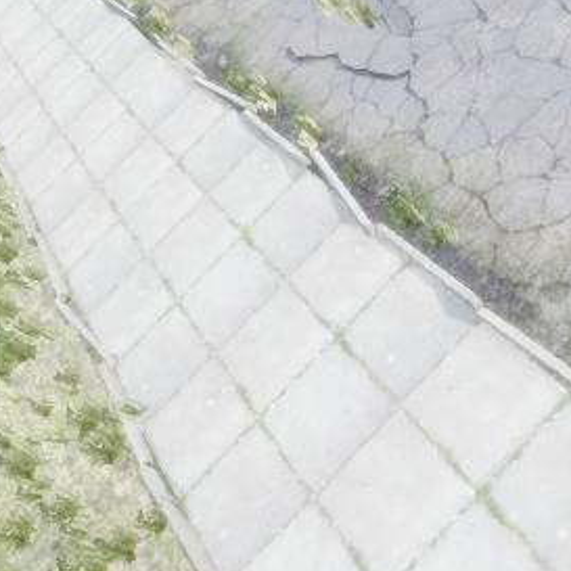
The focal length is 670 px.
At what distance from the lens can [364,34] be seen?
315 inches

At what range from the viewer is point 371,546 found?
15.9 feet

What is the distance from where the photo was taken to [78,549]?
6.18 meters

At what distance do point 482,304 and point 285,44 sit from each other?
5.18 metres

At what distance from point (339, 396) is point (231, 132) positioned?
13.8 feet

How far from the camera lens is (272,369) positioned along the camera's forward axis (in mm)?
6287

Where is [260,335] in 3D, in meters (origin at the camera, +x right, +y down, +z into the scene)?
(-0.18, 0.49, 6.60)

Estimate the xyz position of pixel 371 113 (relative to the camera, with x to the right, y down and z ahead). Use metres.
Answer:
(0.98, -1.86, 7.24)

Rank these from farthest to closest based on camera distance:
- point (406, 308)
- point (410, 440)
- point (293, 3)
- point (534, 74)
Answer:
point (293, 3) → point (534, 74) → point (406, 308) → point (410, 440)

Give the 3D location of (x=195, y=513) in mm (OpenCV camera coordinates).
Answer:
(-709, 1965, 6012)

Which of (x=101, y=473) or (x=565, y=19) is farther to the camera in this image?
(x=101, y=473)

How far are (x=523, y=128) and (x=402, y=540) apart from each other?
3.74m

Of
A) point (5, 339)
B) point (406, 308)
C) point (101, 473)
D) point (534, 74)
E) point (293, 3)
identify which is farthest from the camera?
point (293, 3)

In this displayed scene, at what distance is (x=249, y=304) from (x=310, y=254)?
0.79m

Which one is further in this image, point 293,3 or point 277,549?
point 293,3

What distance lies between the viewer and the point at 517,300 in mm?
5077

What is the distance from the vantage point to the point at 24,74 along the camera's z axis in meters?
13.4

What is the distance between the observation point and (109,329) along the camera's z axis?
804 centimetres

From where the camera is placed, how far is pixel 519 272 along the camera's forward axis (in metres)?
5.18

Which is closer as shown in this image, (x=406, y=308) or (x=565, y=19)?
(x=406, y=308)

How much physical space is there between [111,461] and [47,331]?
227 centimetres

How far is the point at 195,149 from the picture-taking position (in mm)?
8877

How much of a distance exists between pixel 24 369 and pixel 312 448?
174 inches
